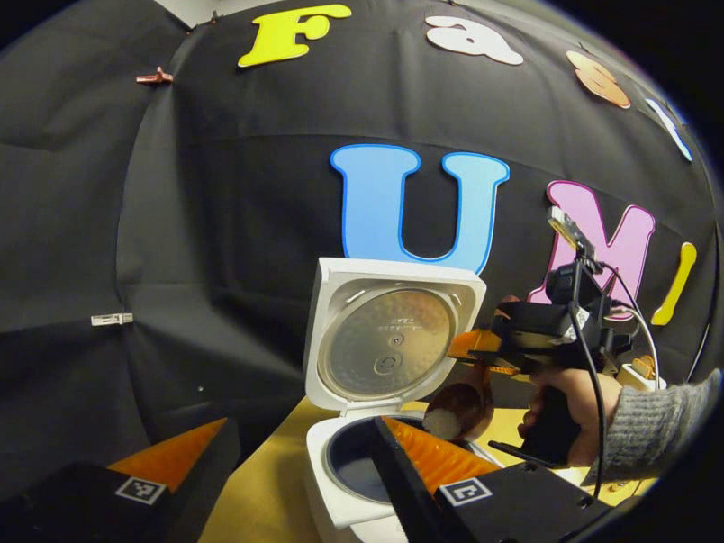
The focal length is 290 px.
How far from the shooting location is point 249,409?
2.181 ft

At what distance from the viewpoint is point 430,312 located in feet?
1.263

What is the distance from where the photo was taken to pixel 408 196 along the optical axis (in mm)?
515

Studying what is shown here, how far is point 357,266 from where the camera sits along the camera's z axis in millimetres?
328

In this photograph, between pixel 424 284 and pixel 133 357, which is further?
pixel 133 357

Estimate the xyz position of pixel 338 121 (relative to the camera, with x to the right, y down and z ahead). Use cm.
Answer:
(-3.2, -34.0, 50.1)

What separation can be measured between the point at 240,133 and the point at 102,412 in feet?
2.603

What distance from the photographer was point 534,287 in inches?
20.16

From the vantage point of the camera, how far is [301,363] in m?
0.671

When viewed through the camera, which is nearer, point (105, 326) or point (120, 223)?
point (105, 326)

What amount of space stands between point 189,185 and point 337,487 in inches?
27.92

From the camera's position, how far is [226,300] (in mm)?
618

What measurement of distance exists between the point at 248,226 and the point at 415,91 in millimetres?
485

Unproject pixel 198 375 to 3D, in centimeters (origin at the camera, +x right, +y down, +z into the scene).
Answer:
(-41.2, 30.3, 60.7)

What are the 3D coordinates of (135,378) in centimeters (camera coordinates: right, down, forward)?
(-52.5, 28.6, 47.8)

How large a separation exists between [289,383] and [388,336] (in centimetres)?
43.9

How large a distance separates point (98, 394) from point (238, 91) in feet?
2.821

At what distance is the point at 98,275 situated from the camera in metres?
0.412

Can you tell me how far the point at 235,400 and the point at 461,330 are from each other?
24.69 inches

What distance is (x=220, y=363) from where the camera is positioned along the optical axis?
0.627 meters

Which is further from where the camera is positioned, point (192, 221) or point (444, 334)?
point (192, 221)
